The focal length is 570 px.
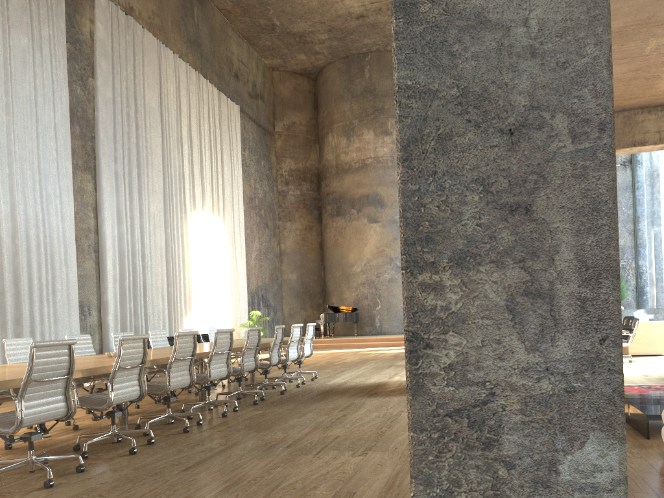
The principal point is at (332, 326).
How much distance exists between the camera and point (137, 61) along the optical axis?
46.2 ft

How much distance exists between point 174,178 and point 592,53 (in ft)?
51.5

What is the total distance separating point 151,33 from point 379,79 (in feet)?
34.0

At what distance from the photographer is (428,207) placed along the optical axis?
1.26 m

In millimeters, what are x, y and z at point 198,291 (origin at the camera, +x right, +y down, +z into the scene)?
(-3921, -1013, 16688)

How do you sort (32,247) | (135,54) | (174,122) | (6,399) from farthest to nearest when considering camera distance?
(174,122)
(135,54)
(32,247)
(6,399)

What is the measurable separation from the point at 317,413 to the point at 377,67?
19585mm

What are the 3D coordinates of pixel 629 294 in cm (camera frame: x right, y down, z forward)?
(696, -75, 1331)

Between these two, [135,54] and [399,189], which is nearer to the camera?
[399,189]

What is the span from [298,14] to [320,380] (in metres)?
15.1

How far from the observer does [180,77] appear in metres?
16.2

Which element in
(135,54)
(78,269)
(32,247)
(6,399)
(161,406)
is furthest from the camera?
(135,54)

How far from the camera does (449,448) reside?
126 cm

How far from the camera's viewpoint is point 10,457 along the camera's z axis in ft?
16.3

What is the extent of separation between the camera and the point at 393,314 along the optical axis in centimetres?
2266

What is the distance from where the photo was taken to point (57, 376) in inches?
165

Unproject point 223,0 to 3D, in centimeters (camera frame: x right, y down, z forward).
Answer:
(-353, -1058, 1851)

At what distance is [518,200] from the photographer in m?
1.21

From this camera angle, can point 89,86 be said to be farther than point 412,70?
Yes

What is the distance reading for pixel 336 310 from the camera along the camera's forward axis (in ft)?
73.2

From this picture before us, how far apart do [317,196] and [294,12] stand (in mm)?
7453

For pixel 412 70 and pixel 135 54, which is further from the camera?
pixel 135 54

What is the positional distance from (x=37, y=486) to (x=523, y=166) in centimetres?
403
